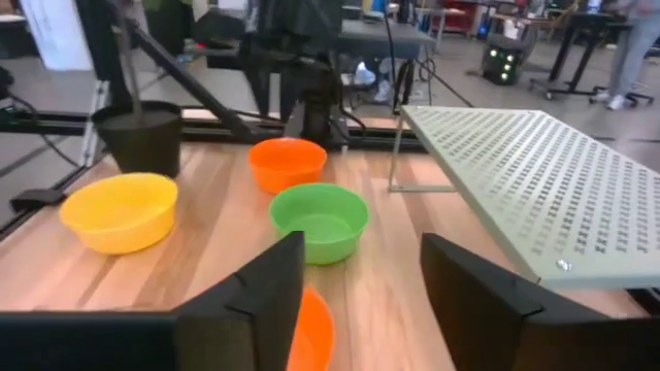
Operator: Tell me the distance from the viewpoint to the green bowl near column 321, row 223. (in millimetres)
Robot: 442
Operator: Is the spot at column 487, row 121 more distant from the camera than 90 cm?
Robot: No
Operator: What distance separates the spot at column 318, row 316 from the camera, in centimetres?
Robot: 28.2
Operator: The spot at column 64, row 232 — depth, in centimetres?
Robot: 39.8
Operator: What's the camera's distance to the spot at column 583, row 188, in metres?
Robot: 0.294
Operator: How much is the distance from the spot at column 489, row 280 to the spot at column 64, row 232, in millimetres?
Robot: 484
